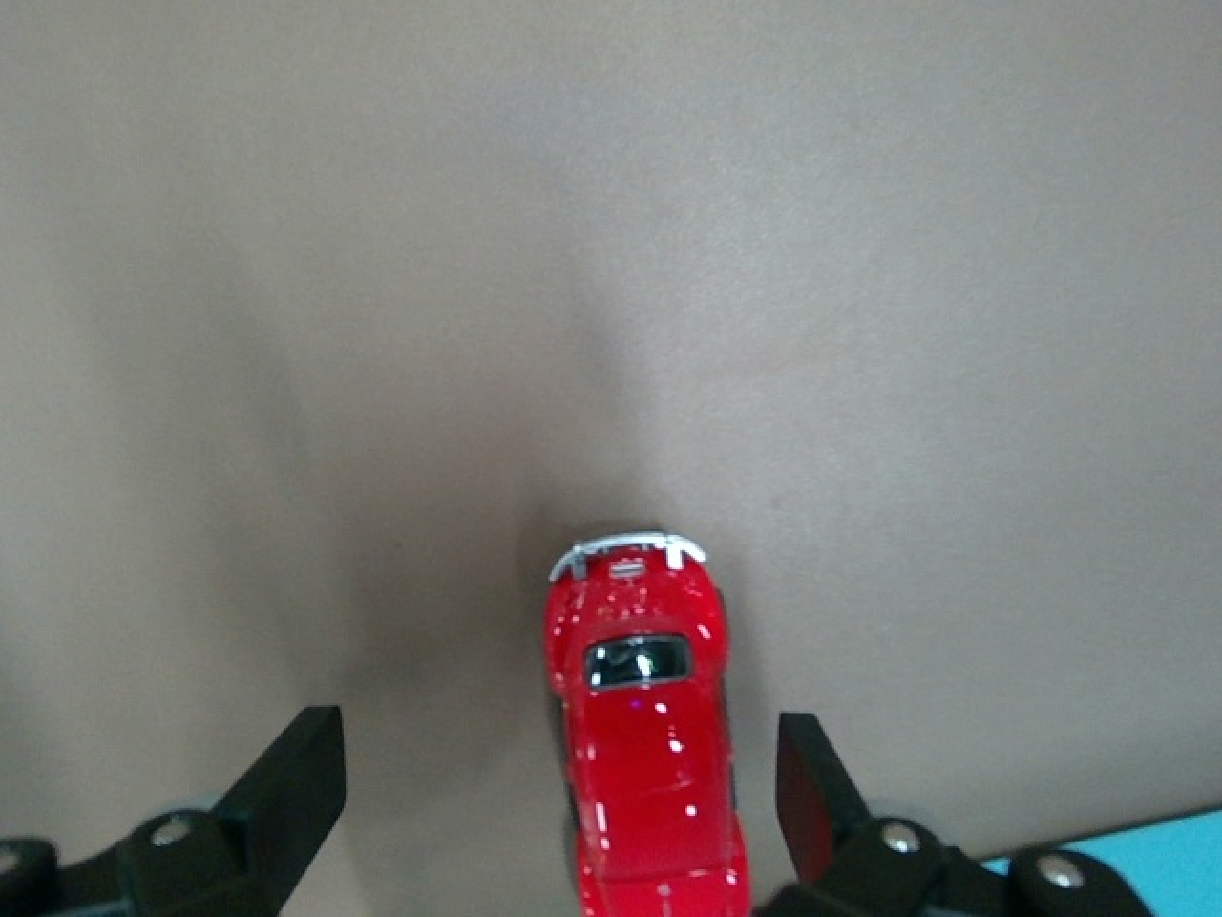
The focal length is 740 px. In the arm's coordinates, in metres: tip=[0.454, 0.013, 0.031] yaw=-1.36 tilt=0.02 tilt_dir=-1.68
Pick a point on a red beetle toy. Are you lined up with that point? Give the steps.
Red beetle toy: pixel (642, 767)
Going straight down, the gripper lands at: (567, 730)
Error right in the image ≈ 0.015 m
Error up in the image ≈ 0.000 m
Image right, in the arm's axes = (cos(yaw), sin(yaw)) = (cos(-1.36), sin(-1.36)) = (0.209, -0.978)
Image up, in the arm's axes = (-sin(yaw), cos(yaw)) = (0.978, 0.209)
Move = error right * image right + error up * image up = 0.015 * (0.209, -0.978) + 0.000 * (0.978, 0.209) = (0.003, -0.015) m
New position = tip + move = (0.454, 0.013) + (0.003, -0.015) = (0.457, -0.002) m
Length of the move = sqrt(0.003^2 + (-0.015)^2) = 0.015 m
Lined up (within 0.02 m)? 0.015 < 0.02, so yes
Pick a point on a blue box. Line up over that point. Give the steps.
Blue box: pixel (1146, 853)
Going straight down, the gripper lands at: (567, 730)
Error right in the image ≈ 0.151 m
Error up in the image ≈ -0.050 m
Image right, in the arm's axes = (cos(yaw), sin(yaw)) = (cos(-1.36), sin(-1.36)) = (0.209, -0.978)
Image up, in the arm's axes = (-sin(yaw), cos(yaw)) = (0.978, 0.209)
Move = error right * image right + error up * image up = 0.151 * (0.209, -0.978) + (-0.050) * (0.978, 0.209) = (-0.017, -0.158) m
New position = tip + move = (0.454, 0.013) + (-0.017, -0.158) = (0.437, -0.145) m
Length of the move = sqrt((-0.017)^2 + (-0.158)^2) = 0.159 m
Lined up before moving (within 0.02 m)? 0.159 >= 0.02, so no
